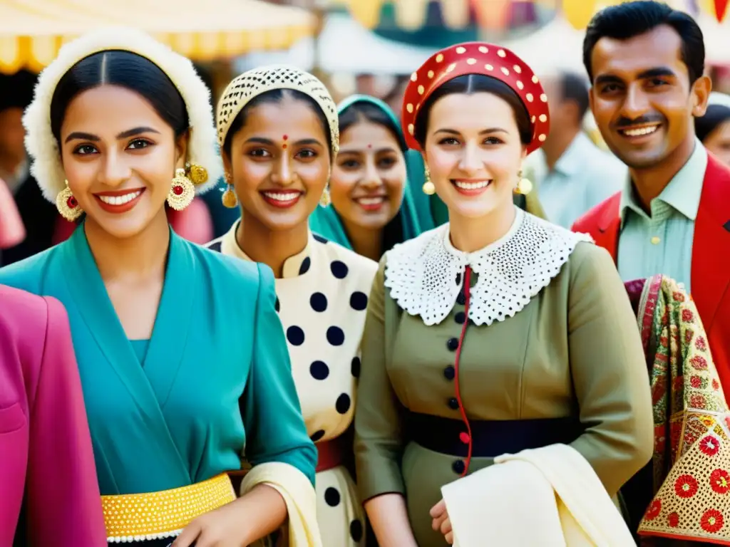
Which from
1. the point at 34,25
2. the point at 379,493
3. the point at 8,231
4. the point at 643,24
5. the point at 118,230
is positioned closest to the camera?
the point at 8,231

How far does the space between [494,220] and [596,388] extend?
21.3 inches

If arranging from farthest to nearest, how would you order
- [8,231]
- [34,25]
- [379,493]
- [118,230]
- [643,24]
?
[34,25]
[643,24]
[379,493]
[118,230]
[8,231]

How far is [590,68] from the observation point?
3.20 m

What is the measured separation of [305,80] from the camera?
2.78 m

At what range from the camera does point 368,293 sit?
290cm

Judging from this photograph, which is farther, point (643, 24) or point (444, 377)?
point (643, 24)

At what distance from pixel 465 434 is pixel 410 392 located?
0.62 ft

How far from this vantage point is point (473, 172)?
97.0 inches

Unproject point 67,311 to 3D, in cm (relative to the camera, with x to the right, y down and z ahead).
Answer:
(-67, 9, 211)

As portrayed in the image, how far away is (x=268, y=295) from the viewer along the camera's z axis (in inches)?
93.1

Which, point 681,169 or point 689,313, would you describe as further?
point 681,169

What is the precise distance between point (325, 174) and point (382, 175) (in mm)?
687

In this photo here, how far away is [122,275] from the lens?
2240 millimetres

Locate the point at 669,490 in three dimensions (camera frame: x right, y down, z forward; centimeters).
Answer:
(83, 59, 254)

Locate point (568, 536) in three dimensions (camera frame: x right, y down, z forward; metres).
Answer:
(0.50, 0.65, 2.29)

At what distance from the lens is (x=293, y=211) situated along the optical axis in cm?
277

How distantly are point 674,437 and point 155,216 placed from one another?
1.53 meters

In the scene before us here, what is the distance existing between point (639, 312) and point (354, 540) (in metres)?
1.08

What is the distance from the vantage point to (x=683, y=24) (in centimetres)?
303

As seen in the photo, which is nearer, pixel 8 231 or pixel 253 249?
pixel 8 231

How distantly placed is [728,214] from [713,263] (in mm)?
173

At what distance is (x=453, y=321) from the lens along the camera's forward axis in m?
2.54
